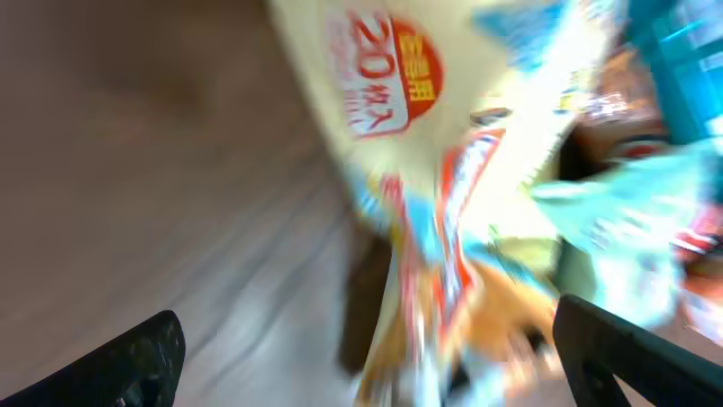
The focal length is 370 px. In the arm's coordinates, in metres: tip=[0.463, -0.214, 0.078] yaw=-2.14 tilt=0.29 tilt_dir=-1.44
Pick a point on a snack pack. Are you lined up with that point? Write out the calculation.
Snack pack: at (440, 215)
Going straight down, the gripper lands at: (320, 238)
Offset right in the image ~ 0.046 m
Offset up in the image ~ 0.015 m
Image right, in the arm's axes = (cos(yaw), sin(yaw)) = (cos(-2.14), sin(-2.14)) = (-0.539, -0.842)
Image up, in the arm's axes = (-sin(yaw), cos(yaw)) = (0.842, -0.539)
Move = offset right * image right + offset up * image up = 0.046 * (-0.539, -0.842) + 0.015 * (0.842, -0.539) = (-0.012, -0.047) m
Target = tip + move = (0.463, -0.214) + (-0.012, -0.047) = (0.451, -0.261) m
Distance to move = sqrt((-0.012)**2 + (-0.047)**2) = 0.049 m
Lined up (within 0.02 m)? 0.049 >= 0.02, so no
